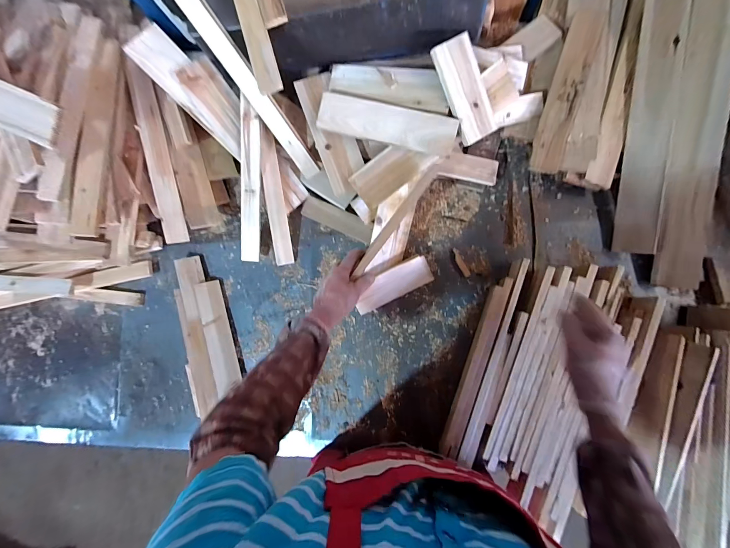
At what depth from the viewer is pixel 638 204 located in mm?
614

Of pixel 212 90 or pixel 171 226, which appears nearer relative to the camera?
pixel 212 90

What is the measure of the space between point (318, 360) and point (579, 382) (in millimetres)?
381

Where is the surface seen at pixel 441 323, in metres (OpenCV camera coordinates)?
(0.171, 0.110, 0.705)

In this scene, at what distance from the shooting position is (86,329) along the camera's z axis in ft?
2.777

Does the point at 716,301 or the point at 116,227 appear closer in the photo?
the point at 716,301

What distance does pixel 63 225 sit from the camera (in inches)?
28.10

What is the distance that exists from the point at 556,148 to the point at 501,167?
11.3cm

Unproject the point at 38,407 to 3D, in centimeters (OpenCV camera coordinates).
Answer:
(-89.3, 36.5, 85.7)

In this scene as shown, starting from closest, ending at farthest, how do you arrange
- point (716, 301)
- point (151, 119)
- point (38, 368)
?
point (716, 301)
point (151, 119)
point (38, 368)

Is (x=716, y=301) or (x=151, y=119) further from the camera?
(x=151, y=119)

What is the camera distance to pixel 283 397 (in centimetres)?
44.3

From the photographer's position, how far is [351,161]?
0.640 metres

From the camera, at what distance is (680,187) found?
0.577 metres

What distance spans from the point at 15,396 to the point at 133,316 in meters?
0.435

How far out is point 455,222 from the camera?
71.7 cm

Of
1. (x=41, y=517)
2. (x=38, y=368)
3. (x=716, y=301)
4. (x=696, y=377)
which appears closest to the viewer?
(x=696, y=377)

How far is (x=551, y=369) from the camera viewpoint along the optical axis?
59.3 centimetres

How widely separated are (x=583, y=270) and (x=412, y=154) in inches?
15.78

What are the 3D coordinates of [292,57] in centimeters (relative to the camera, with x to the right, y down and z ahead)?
(-13.9, -41.5, 60.2)

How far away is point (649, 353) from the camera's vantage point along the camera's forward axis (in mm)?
571

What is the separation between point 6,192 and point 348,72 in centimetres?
73.0

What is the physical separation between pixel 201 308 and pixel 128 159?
0.384m
